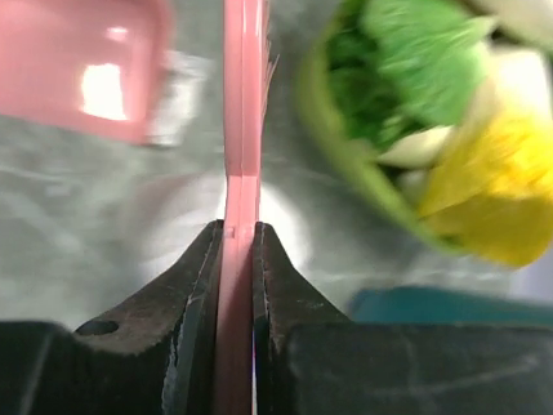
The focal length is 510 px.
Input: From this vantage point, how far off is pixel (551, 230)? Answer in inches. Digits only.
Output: 17.5
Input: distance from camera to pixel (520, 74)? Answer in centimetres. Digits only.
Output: 44.9
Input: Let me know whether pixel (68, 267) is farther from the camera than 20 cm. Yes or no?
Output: Yes.
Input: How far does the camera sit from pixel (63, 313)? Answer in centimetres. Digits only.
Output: 38.1
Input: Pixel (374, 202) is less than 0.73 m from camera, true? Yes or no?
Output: Yes.
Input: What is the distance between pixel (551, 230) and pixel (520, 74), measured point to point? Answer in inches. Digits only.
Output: 5.5
